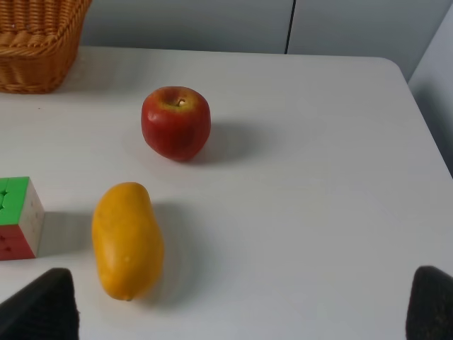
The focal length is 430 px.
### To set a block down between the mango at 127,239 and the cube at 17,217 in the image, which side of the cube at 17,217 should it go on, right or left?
right

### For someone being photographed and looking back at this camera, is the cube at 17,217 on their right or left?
right

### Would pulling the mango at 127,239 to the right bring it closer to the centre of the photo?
yes

